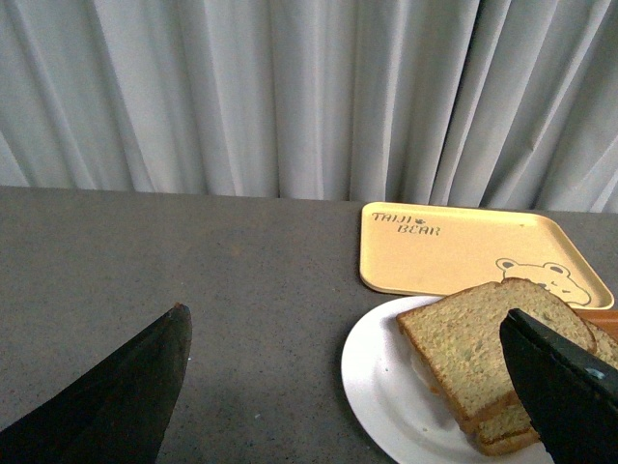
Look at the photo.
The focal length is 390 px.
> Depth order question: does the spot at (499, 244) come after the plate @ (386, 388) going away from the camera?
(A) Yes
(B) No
A
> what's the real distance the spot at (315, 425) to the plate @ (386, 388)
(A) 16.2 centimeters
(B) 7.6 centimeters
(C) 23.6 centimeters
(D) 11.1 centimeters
B
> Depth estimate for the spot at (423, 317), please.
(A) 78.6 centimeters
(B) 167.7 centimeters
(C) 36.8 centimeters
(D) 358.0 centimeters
C
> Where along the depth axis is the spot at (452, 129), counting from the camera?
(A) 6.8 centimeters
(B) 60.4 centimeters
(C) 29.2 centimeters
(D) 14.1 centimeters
B
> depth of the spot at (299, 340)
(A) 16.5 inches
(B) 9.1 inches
A
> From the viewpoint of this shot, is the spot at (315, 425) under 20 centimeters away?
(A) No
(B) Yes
A
